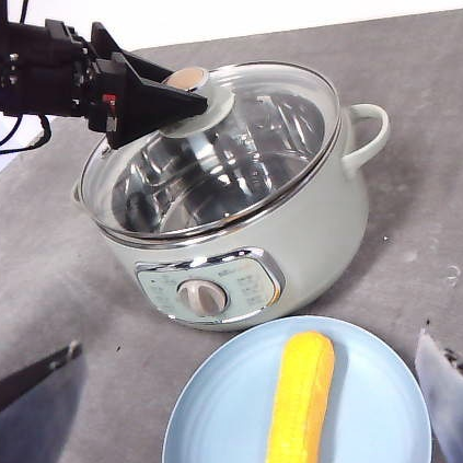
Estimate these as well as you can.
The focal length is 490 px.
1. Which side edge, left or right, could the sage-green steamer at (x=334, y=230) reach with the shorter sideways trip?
right
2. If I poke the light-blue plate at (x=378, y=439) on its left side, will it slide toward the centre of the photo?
no
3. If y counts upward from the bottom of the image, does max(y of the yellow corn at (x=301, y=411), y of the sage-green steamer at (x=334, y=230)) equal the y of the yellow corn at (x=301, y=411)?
no
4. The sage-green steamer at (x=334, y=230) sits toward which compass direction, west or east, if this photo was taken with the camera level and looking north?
east
